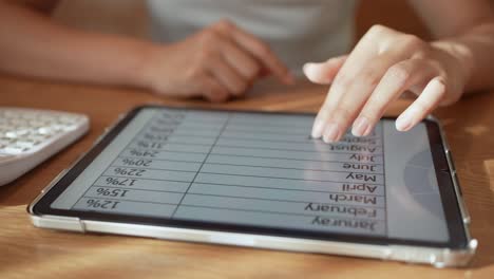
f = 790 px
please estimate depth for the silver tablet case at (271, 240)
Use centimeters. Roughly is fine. 44 cm
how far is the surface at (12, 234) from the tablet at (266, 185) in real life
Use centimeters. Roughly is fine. 16 cm
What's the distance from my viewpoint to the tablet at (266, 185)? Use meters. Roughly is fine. 0.49 m
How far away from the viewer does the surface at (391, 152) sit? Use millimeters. 530 mm
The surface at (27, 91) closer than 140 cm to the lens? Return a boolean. true
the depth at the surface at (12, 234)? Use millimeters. 473 mm
